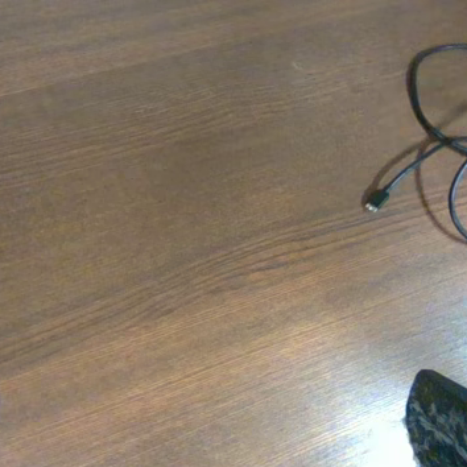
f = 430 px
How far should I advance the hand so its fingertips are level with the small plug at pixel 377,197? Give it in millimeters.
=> 381
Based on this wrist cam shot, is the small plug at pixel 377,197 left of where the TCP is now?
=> No.
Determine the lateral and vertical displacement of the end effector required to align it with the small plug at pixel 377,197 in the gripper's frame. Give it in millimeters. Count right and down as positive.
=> 187, 98
